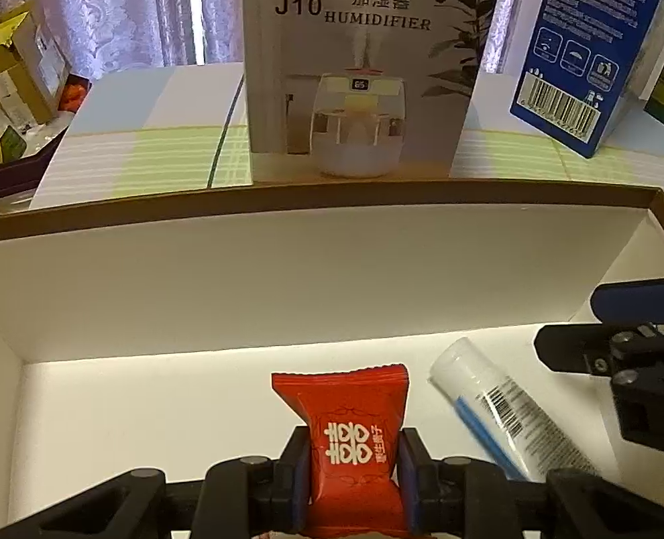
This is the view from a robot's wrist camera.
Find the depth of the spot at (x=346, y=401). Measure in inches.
About 5.5in.
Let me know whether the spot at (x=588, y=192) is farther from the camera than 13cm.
Yes.
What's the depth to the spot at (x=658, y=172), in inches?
The camera is 15.6in from the spot at (x=658, y=172).
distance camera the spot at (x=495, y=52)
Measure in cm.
The camera is 119.5cm from the spot at (x=495, y=52).
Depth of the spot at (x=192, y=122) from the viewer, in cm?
The depth is 39.2cm.
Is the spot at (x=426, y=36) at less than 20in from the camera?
Yes.
